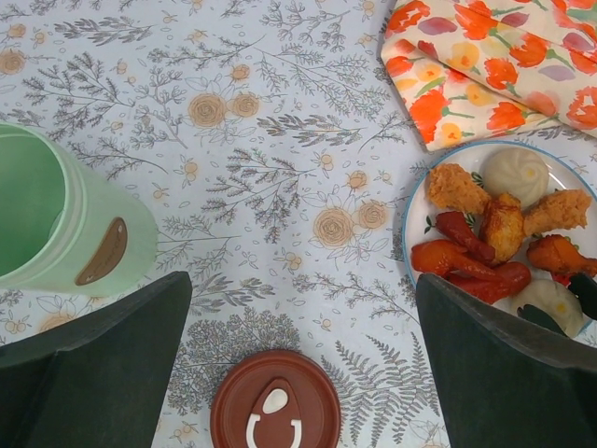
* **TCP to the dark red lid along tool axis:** 0.023 meters
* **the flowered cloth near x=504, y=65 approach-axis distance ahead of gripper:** 0.305 meters
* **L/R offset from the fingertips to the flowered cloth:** 0.199 meters to the right
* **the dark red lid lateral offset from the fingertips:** 0.027 meters to the left
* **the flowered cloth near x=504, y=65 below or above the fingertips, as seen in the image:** above
